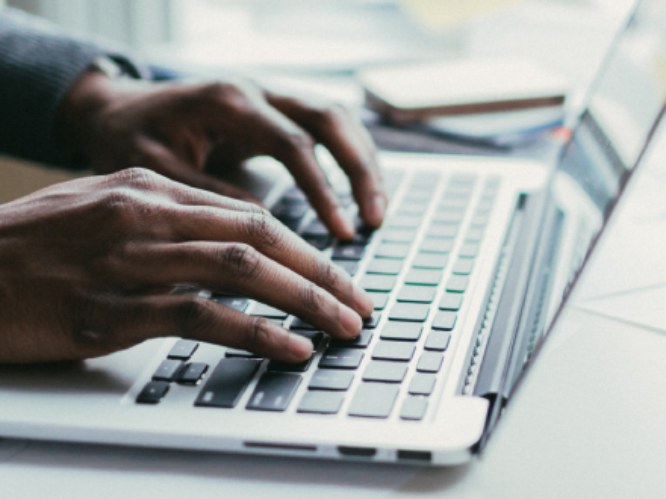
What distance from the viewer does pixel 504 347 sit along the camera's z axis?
1.47 ft

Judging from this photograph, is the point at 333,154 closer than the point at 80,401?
No

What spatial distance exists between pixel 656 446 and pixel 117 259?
29cm

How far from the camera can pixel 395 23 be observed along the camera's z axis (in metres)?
1.41

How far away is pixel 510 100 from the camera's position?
932 mm

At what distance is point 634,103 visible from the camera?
613 mm

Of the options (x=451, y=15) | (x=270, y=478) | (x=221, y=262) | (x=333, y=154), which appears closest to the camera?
(x=270, y=478)

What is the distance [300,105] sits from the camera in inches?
28.3

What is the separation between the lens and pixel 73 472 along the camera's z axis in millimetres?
394

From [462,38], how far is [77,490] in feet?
3.50

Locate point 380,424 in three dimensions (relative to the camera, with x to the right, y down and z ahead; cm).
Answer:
(2, 8, 38)

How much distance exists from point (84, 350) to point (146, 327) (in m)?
0.04

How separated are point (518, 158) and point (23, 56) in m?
0.49

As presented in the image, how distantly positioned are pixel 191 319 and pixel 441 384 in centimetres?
13

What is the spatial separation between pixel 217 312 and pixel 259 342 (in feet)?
0.09

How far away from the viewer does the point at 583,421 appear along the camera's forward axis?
0.43m

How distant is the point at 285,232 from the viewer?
48cm

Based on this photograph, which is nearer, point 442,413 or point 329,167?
point 442,413

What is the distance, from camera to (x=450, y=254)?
1.91 ft

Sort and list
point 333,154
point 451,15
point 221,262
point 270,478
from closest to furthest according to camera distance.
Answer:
point 270,478, point 221,262, point 333,154, point 451,15

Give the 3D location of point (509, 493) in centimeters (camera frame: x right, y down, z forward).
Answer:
(8, 11, 37)

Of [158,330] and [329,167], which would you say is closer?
[158,330]

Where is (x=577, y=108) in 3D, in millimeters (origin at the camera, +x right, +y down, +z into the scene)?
(293, -170, 998)
